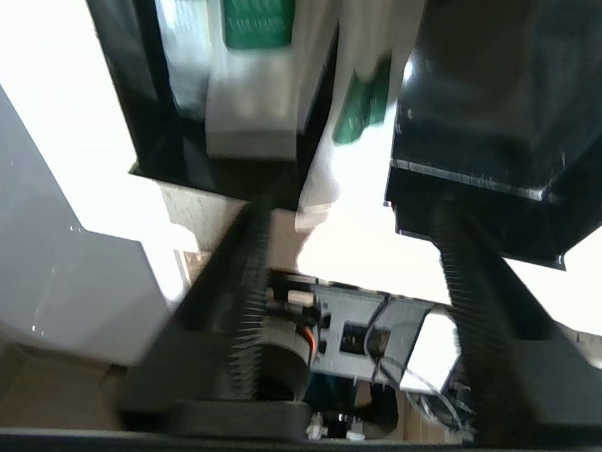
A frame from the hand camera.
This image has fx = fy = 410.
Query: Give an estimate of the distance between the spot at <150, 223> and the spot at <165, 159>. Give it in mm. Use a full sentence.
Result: The real-world distance between the spot at <150, 223> and the spot at <165, 159> is approximately 139 millimetres.
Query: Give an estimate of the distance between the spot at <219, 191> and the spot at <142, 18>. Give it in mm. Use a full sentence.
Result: The real-world distance between the spot at <219, 191> and the spot at <142, 18> is approximately 75 millimetres.
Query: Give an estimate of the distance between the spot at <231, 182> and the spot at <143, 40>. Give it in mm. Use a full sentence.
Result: The real-world distance between the spot at <231, 182> and the spot at <143, 40> is approximately 68 millimetres.
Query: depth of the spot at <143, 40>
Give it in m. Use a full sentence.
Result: The spot at <143, 40> lies at roughly 0.169 metres from the camera.
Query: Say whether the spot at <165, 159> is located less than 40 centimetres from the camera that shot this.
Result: Yes.
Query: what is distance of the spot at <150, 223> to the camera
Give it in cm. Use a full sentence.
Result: The depth of the spot at <150, 223> is 32.0 centimetres.
